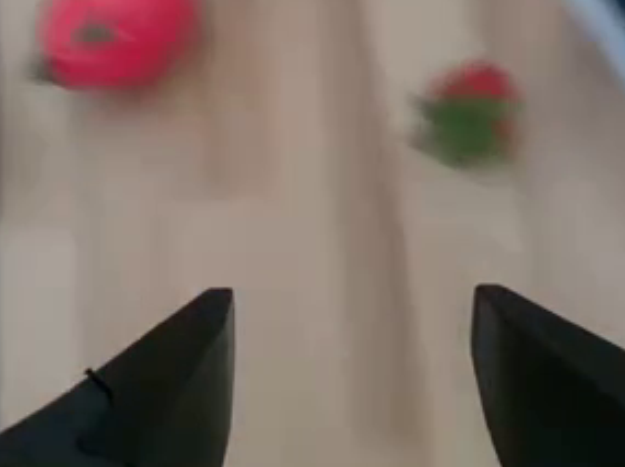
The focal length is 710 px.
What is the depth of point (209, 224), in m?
0.29
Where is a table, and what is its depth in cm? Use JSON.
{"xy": [347, 305], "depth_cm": 26.5}
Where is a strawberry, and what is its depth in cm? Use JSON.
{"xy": [468, 108], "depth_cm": 23.2}
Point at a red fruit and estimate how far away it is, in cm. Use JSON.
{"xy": [117, 23], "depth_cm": 27.0}
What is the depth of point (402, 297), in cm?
25.9
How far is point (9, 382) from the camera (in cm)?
30.5
